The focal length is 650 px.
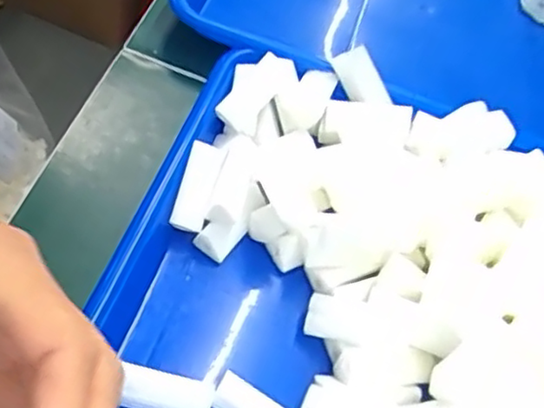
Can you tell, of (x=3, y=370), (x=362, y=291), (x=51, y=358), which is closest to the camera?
(x=51, y=358)

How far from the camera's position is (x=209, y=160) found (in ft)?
1.122

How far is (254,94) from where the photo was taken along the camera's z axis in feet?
1.256

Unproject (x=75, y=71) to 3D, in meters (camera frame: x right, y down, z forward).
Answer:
(-0.426, -0.287, 1.352)

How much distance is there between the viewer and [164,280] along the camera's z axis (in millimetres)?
337

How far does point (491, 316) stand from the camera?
31.7 cm

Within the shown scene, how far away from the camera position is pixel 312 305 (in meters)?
0.333

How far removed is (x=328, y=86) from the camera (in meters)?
0.389

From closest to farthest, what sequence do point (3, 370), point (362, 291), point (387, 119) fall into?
point (3, 370) < point (362, 291) < point (387, 119)

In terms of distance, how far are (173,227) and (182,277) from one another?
27 mm

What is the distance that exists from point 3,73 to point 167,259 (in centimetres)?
70.9

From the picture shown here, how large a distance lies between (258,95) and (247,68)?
18 mm

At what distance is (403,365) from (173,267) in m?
0.119

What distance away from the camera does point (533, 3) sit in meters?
0.513

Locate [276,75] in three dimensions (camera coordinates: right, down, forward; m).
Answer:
(0.002, -0.076, 0.382)

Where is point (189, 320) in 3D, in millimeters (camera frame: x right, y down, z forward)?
(-42, 57, 326)

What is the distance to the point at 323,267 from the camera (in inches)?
13.36

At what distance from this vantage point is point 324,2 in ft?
1.550

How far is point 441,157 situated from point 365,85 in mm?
58

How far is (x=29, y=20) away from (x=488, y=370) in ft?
4.269

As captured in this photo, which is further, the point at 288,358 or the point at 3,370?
the point at 288,358

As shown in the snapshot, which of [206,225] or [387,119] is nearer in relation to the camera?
[206,225]
